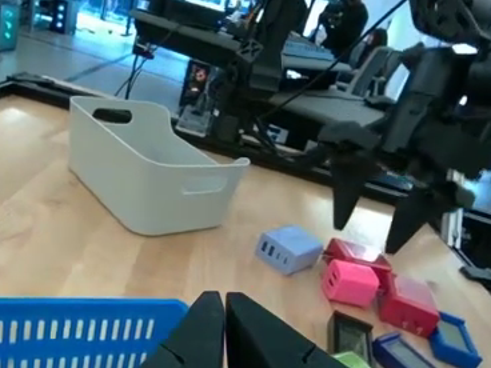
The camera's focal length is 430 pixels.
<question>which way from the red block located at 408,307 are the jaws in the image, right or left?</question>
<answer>left</answer>
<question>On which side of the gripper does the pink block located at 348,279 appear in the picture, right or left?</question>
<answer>right</answer>
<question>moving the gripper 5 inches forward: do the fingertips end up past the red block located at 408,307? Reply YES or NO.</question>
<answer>NO</answer>
